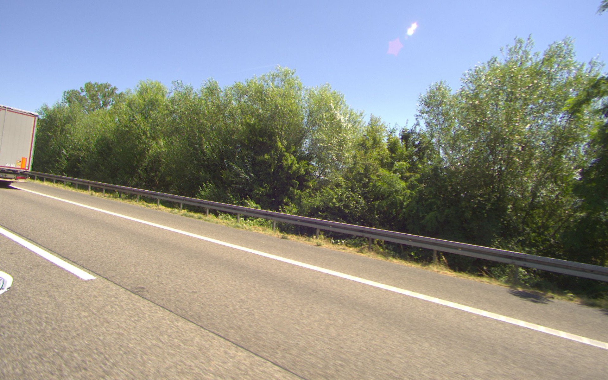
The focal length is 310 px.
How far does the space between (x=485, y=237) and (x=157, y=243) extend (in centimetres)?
1065

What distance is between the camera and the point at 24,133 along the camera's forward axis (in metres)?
15.5

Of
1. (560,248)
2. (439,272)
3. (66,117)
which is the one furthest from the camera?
(66,117)

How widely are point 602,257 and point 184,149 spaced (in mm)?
21249

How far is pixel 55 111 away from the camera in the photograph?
29617 millimetres

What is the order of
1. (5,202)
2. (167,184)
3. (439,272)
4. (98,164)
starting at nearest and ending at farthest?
(439,272), (5,202), (167,184), (98,164)

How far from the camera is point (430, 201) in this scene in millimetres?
12013

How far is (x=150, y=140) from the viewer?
2265cm

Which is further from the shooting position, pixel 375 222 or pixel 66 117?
pixel 66 117

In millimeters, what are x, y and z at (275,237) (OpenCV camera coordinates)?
(-1025, 1304, 10754)

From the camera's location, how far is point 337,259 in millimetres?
8183

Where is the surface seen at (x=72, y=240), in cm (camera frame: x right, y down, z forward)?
(-485, 85, 651)

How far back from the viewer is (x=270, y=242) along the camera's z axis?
381 inches

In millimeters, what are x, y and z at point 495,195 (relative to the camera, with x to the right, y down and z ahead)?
(6752, -116, 11078)

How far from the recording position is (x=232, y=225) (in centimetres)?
1231

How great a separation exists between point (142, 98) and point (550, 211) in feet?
84.3

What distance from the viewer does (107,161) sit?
25431mm

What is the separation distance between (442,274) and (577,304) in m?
2.66

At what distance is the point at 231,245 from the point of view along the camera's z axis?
27.2 ft

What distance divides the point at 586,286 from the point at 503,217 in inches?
131

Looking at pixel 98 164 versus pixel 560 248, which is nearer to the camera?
pixel 560 248

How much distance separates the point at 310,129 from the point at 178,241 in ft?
38.6

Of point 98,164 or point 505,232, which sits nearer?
point 505,232
